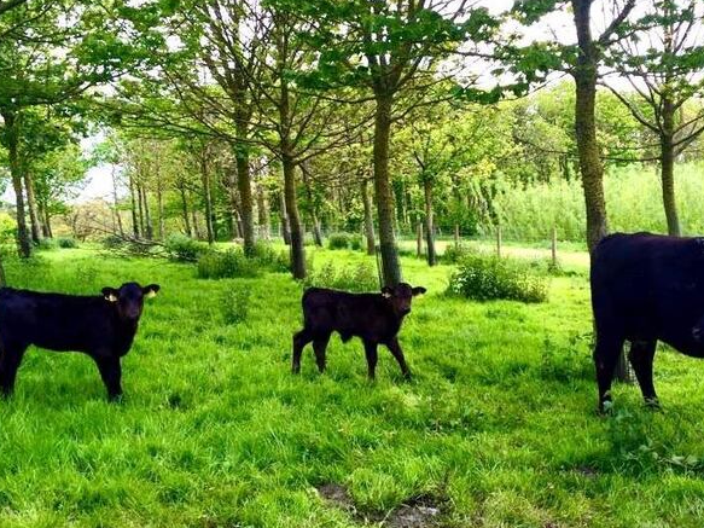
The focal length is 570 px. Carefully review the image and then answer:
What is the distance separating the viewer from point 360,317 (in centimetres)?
673

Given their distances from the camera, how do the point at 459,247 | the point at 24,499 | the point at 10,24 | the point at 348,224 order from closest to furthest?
the point at 24,499 < the point at 10,24 < the point at 459,247 < the point at 348,224

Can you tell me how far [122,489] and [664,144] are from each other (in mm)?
8691

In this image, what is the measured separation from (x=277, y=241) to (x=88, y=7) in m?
22.7

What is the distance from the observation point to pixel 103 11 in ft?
36.4

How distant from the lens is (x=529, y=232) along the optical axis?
2509 cm

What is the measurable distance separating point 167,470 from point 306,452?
107 centimetres

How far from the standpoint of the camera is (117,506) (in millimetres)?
3980

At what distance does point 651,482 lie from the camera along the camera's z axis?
13.6ft

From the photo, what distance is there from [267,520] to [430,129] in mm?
13925

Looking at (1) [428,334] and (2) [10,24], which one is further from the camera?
(2) [10,24]

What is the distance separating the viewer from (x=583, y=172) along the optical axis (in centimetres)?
644

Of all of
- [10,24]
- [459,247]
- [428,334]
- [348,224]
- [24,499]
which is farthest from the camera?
[348,224]

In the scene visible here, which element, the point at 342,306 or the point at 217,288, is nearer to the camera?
the point at 342,306

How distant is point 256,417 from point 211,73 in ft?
34.5

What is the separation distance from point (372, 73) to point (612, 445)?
5.42 meters

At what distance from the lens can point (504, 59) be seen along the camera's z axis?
17.6ft

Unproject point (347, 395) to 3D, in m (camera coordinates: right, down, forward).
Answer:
(-0.04, 1.39, 6.07)

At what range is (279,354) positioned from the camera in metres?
7.65

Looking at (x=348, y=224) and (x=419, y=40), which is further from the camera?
(x=348, y=224)

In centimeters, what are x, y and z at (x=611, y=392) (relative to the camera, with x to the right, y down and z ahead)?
(289, 143, 617)

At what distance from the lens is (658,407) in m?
5.74

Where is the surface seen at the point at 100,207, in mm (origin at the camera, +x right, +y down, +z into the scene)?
(-22909, -5229, 53900)
